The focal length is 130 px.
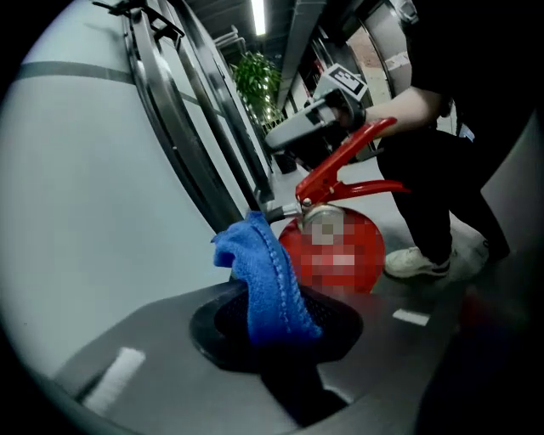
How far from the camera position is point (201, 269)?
9.92 inches

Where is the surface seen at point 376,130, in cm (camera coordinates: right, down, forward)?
(7.5, -6.2, 6.7)

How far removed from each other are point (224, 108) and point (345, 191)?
1171mm

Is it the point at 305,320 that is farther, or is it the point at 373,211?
the point at 373,211

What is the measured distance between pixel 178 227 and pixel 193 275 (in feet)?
0.34

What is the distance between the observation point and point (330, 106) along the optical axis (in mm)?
134

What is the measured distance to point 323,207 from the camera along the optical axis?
0.10 m

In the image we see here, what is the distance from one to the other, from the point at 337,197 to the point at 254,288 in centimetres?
9.3

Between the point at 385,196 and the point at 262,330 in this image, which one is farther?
the point at 385,196

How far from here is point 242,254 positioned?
88 mm

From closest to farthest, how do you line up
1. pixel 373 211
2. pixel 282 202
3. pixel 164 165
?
pixel 164 165
pixel 373 211
pixel 282 202

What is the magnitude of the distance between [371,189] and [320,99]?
0.460ft

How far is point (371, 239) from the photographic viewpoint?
106 millimetres

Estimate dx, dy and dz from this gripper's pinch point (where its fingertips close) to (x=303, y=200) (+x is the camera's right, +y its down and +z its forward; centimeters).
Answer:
(1.8, -6.7, -0.5)

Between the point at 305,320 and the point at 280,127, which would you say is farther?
the point at 280,127

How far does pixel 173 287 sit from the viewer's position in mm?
174

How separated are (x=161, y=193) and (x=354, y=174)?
130.7 centimetres

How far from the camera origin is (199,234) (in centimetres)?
28.5

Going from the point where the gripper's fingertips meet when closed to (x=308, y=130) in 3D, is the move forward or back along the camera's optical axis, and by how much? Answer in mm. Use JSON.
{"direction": "forward", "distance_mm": 33}

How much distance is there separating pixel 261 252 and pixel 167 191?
26.3 centimetres

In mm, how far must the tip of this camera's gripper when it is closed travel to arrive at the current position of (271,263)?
35

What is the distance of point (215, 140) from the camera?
0.43 meters

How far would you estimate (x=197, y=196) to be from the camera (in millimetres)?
289

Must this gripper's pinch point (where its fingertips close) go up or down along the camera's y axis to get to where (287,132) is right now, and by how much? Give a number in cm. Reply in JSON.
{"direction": "up", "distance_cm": 16.0}

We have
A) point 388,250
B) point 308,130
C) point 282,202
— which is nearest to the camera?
point 308,130

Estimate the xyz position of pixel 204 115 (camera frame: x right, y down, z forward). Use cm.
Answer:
(-24.4, -36.5, 36.1)

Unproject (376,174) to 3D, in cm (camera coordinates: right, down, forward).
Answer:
(87.3, -34.7, 87.7)
